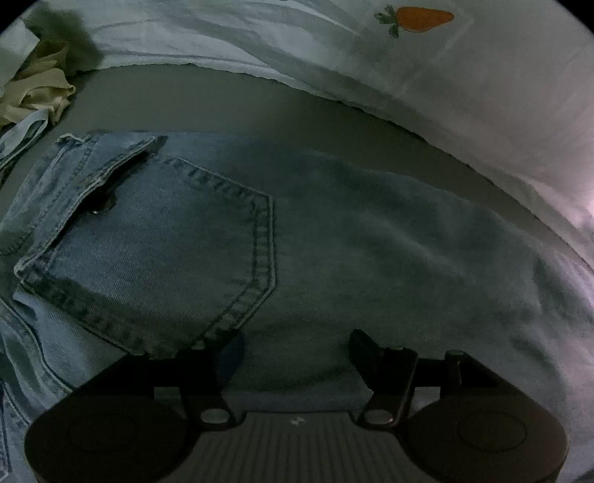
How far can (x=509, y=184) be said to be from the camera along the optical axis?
28.2 centimetres

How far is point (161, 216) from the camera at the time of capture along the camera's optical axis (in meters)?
0.183

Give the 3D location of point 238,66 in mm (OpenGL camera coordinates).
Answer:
(-85, 276, -297)

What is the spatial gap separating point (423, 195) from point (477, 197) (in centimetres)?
8.7

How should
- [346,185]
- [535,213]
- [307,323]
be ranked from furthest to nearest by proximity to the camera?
[535,213] → [346,185] → [307,323]

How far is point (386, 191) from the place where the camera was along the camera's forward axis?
0.747ft

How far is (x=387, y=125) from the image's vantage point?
0.286 m

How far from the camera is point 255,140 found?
23.7 centimetres

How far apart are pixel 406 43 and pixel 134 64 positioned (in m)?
0.430

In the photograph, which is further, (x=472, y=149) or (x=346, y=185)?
(x=472, y=149)

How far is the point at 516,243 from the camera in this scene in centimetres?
23.1

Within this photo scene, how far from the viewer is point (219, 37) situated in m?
0.265

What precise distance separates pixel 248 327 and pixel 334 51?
0.966ft

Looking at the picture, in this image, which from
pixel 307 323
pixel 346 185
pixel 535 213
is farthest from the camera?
pixel 535 213

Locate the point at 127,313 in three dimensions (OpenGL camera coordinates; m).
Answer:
(-0.107, -0.028, -0.146)

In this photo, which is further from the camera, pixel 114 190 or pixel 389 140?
pixel 389 140

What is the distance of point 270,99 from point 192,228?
19.8 centimetres

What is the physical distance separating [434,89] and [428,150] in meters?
0.074

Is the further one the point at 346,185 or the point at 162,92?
the point at 162,92

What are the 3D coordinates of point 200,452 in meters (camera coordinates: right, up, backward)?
(-0.021, -0.039, -0.046)

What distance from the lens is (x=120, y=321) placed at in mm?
143

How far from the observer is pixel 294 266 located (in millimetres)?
180

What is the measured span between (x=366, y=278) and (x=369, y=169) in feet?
0.376
